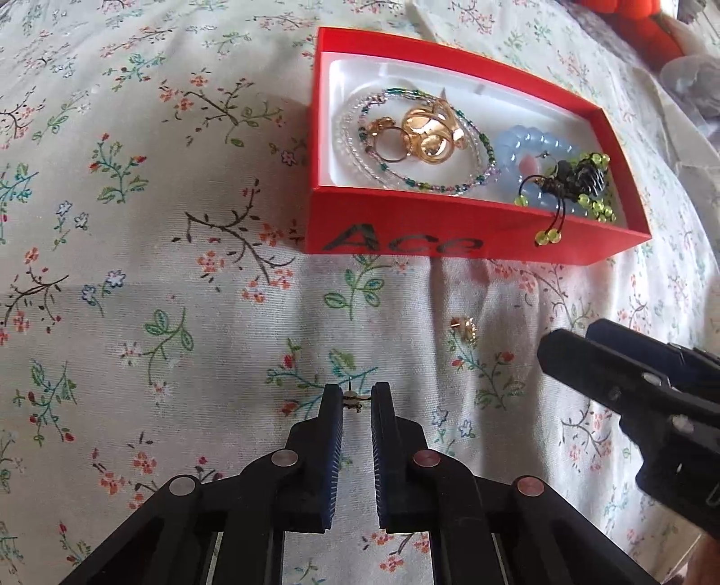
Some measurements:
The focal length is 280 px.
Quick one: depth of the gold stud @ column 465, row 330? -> 155 mm
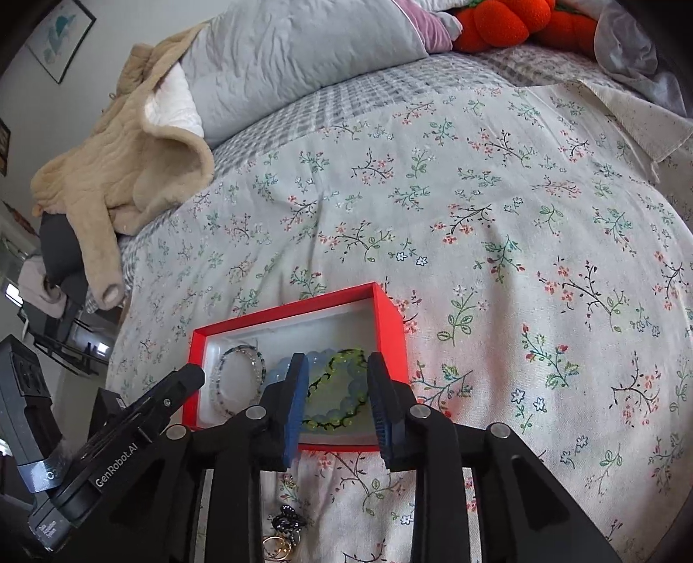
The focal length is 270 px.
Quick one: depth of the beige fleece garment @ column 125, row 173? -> 660 mm
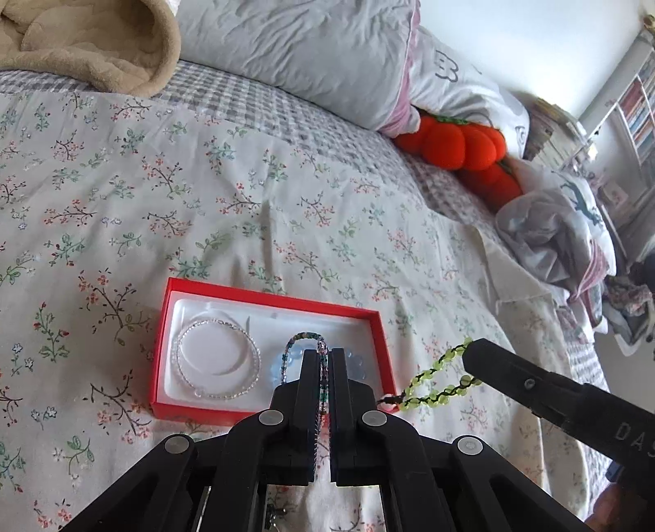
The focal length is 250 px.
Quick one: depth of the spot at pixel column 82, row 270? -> 202 mm
